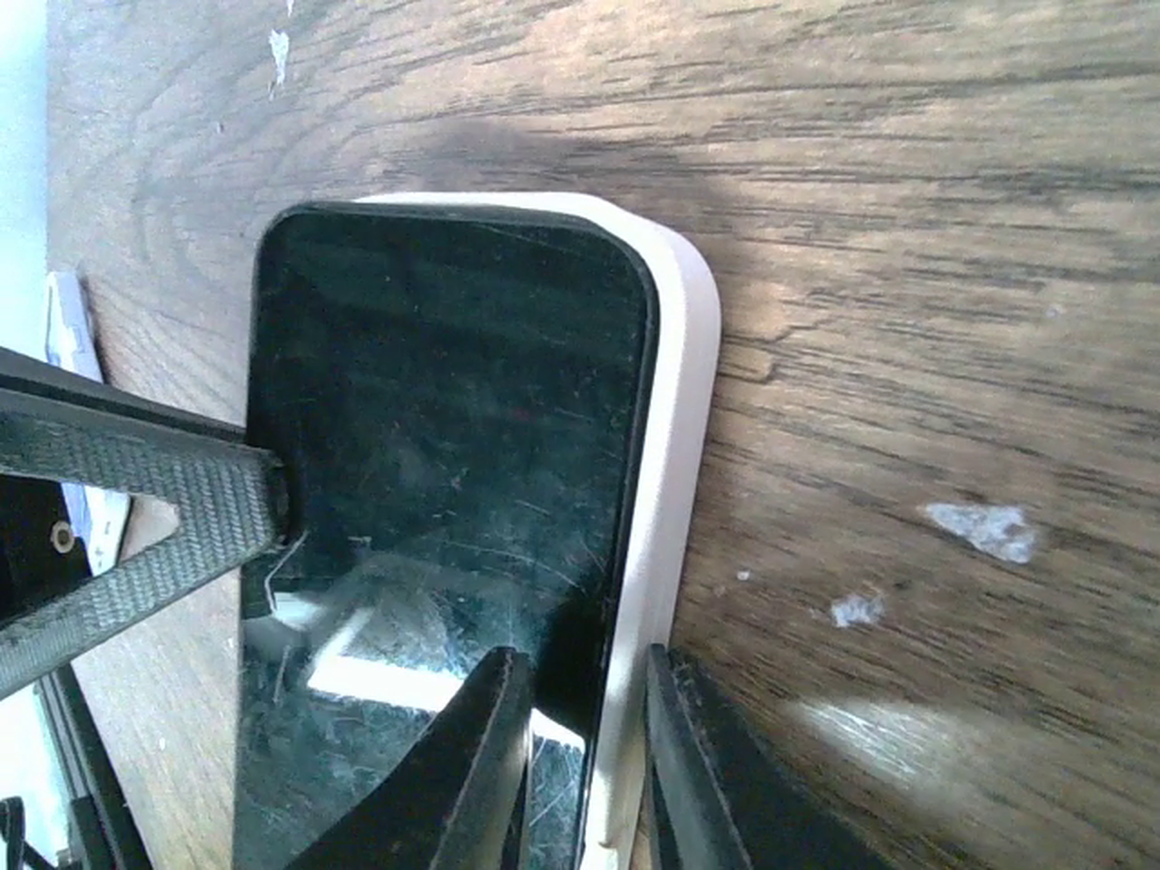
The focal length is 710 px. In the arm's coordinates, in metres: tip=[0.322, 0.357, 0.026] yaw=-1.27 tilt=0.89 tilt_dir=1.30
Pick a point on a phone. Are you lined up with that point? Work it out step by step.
Phone: pixel (481, 370)
Going straight down, the gripper lands at: (588, 690)
Offset right in the picture ~ -0.012 m
Offset up in the picture ~ 0.043 m
Picture right, in the arm's axes = (cos(yaw), sin(yaw)) = (cos(-1.27), sin(-1.27)) = (0.296, -0.955)
Picture up, in the arm's axes = (-sin(yaw), cos(yaw)) = (0.955, 0.296)
Move = offset right * picture right + offset up * picture up = -0.012 * (0.296, -0.955) + 0.043 * (0.955, 0.296) = (0.038, 0.024) m
Goal = tip + move = (0.322, 0.357) + (0.038, 0.024) = (0.360, 0.381) m
Distance to move = sqrt(0.038**2 + 0.024**2) = 0.045 m
Lined up (within 0.02 m)? 0.045 >= 0.02, so no
